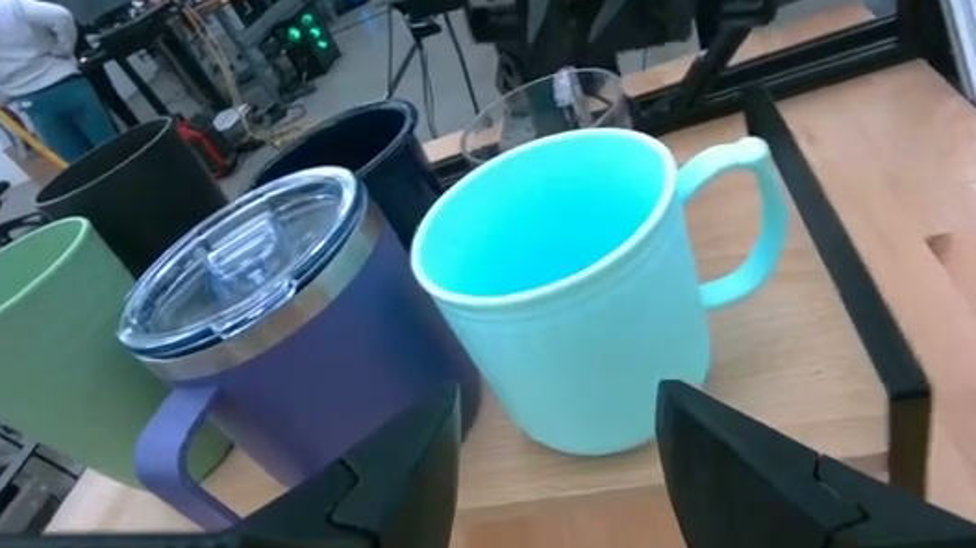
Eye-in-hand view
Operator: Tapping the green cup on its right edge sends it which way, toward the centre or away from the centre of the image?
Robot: Away from the centre.
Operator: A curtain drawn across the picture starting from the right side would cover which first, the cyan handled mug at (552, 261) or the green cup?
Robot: The cyan handled mug.
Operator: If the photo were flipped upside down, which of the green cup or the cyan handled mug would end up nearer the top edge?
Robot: The green cup.
